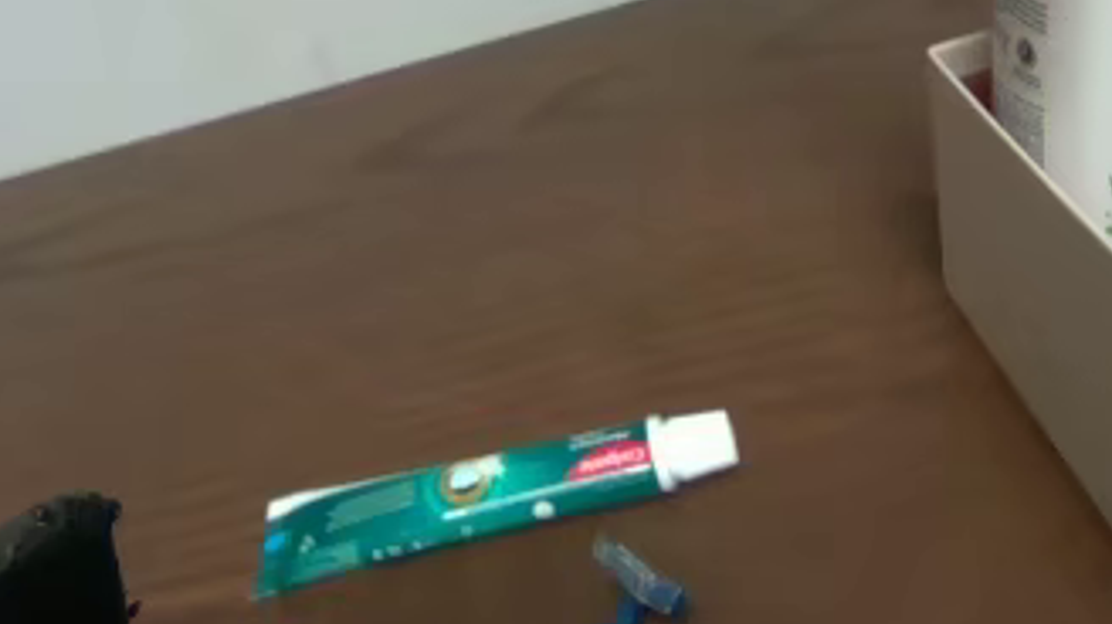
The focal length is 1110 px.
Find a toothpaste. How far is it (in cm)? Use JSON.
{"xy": [340, 527], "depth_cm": 32.3}
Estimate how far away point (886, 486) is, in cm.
30.7
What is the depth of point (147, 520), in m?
0.355
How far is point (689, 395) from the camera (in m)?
0.354
